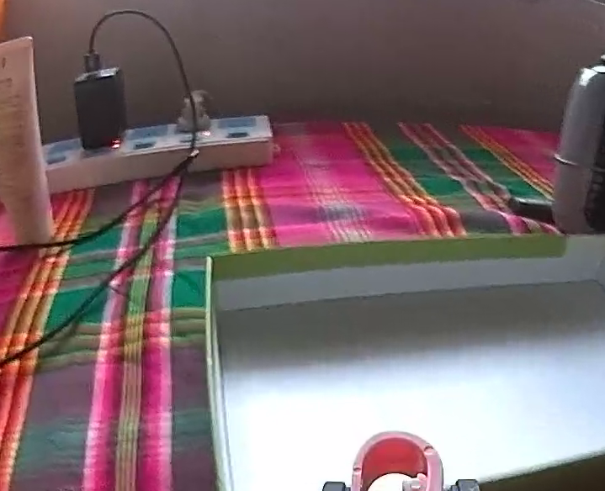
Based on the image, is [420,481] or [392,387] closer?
[420,481]

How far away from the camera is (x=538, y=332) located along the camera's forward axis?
9.94 inches

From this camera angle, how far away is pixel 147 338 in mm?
253

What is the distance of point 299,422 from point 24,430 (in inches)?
5.08

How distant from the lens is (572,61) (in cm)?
63.0

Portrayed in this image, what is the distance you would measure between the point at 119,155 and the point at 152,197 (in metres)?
0.061

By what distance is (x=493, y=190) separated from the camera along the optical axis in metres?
0.421

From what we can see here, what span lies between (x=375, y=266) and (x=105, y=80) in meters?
0.304

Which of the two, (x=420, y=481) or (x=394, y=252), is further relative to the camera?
(x=394, y=252)

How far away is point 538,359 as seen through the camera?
0.235 m

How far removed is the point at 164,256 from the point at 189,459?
158 mm

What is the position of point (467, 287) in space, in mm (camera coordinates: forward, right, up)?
(284, 93, -23)

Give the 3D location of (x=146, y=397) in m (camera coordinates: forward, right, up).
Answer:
(0.220, -0.072, -0.064)

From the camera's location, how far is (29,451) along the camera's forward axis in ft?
0.632

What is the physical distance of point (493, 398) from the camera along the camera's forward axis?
8.39 inches

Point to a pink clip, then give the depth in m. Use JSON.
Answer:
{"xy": [395, 454], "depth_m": 0.111}

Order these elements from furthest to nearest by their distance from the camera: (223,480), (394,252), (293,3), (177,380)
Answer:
(293,3)
(394,252)
(177,380)
(223,480)

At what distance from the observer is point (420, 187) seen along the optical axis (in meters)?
0.420
